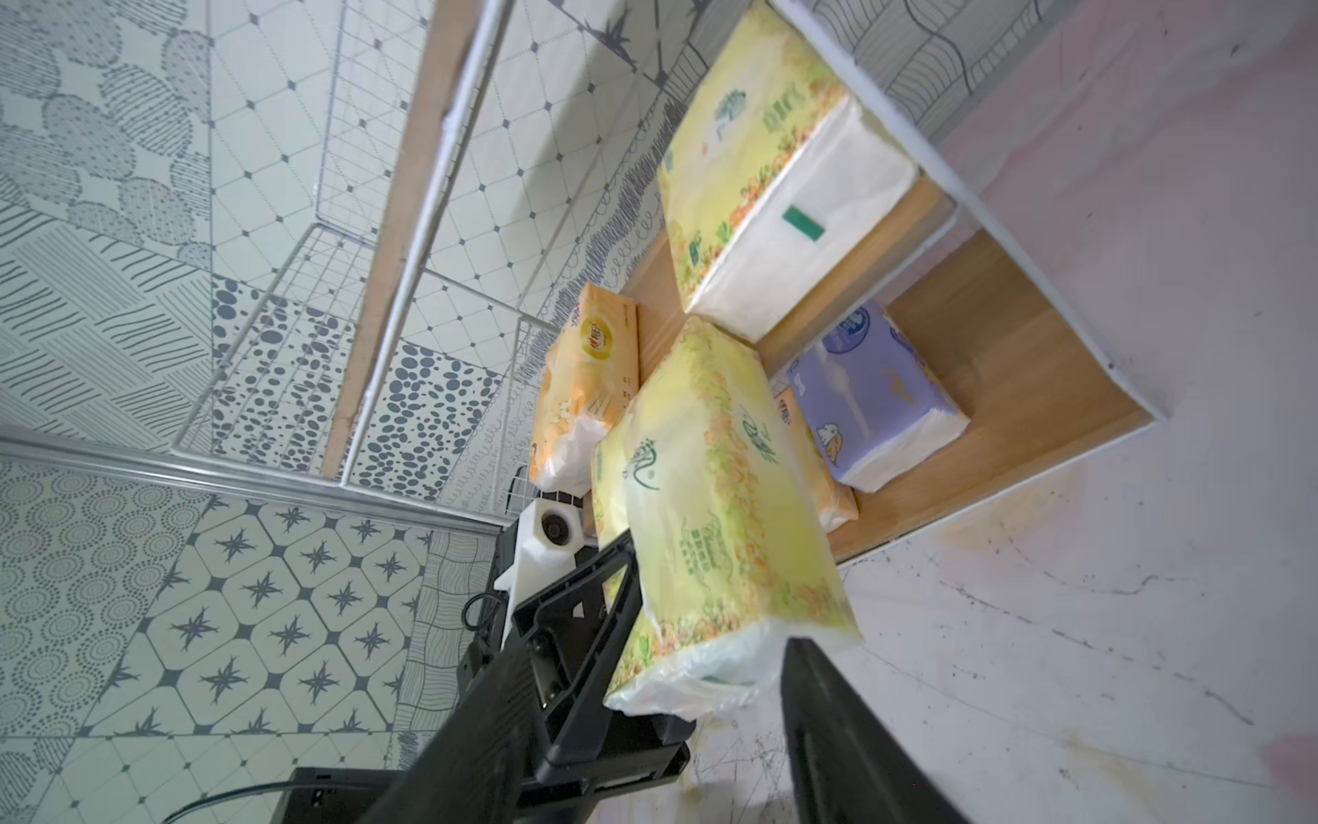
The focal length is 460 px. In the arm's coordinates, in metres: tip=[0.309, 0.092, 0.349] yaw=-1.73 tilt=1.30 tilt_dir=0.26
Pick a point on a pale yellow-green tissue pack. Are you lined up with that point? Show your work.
Pale yellow-green tissue pack: pixel (734, 559)
Going straight down, the gripper lands at: (1170, 722)
Error right in the image: about -0.005 m
Error up in the image: about 0.027 m
Image right, in the arm's axes = (cos(yaw), sin(yaw)) = (cos(-1.73), sin(-1.73)) = (-0.159, -0.987)
Image up, in the arm's axes = (-sin(yaw), cos(yaw)) = (0.987, -0.159)
Move = error right * image right + error up * image up = -0.005 * (-0.159, -0.987) + 0.027 * (0.987, -0.159) = (0.027, 0.001) m
Target = tip + move = (0.309, 0.092) + (0.027, 0.001) = (0.336, 0.093) m
Distance to move = sqrt(0.027^2 + 0.001^2) = 0.027 m
Lined up (within 0.02 m)? 0.027 >= 0.02, so no
